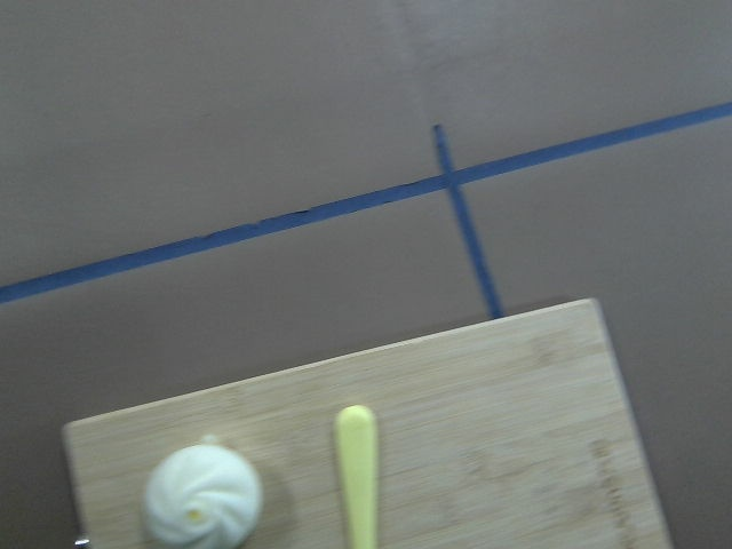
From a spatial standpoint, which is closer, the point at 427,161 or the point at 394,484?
the point at 394,484

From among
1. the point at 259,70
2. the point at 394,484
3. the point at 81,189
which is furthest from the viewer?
the point at 259,70

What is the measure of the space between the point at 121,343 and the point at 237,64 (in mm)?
196

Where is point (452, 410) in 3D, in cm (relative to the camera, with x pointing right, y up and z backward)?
(5.2, -8.0, -32.3)

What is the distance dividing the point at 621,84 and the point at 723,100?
0.079 m

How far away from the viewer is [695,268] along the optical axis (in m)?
0.367

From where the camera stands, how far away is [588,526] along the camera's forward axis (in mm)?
321

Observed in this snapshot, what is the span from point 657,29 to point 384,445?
0.356 meters

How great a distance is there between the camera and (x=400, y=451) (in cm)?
31.7

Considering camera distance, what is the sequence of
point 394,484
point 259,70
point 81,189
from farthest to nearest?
point 259,70 > point 81,189 > point 394,484

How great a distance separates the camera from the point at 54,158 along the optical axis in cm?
33.6

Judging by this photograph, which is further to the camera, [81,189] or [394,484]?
[81,189]

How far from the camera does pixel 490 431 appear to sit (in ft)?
1.060

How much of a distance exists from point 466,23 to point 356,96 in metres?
0.097

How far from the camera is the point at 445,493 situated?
0.316 m

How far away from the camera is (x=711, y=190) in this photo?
1.233 ft

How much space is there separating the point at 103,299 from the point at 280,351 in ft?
0.371

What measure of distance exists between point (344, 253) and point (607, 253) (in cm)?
17.9

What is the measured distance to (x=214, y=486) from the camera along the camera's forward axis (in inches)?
10.86

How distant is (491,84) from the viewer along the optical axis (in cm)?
37.1

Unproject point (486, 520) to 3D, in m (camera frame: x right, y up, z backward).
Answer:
(0.071, -0.144, -0.316)

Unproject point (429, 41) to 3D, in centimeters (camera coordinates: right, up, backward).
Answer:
(4.4, 16.4, -37.1)
